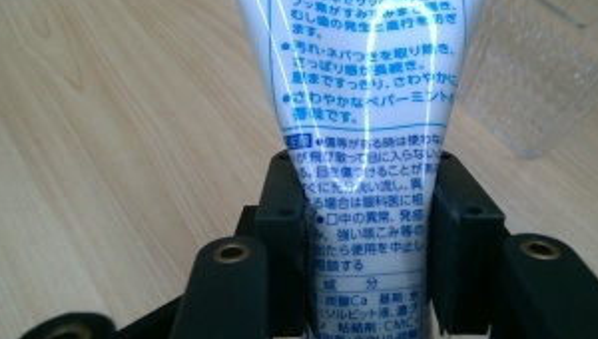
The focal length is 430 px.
3D dist the white toothpaste tube at (363,60) to the point at (6,0)	296mm
3D dist the point at (72,250) to the point at (397,38)	191mm
3D dist the point at (309,228) to the point at (531,306)	40mm
3D dist the point at (118,30) to the point at (331,316)	243mm
camera-to-point at (531,306) distance	59mm
camera depth of the point at (309,228)	84mm
closer to camera (the point at (72,250) vs the white toothpaste tube at (363,60))	the white toothpaste tube at (363,60)
